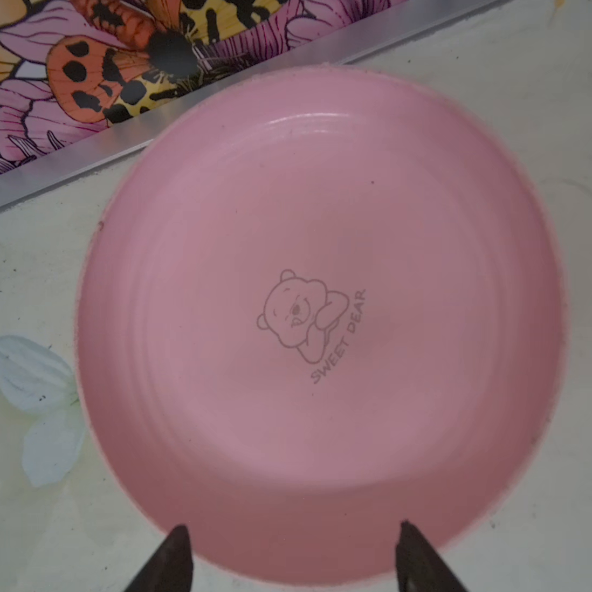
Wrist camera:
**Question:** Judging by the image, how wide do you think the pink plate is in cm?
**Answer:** Measured across, the pink plate comes to 19.8 cm.

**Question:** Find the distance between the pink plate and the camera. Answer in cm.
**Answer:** From where the picture was taken, the pink plate is about 17.4 cm away.

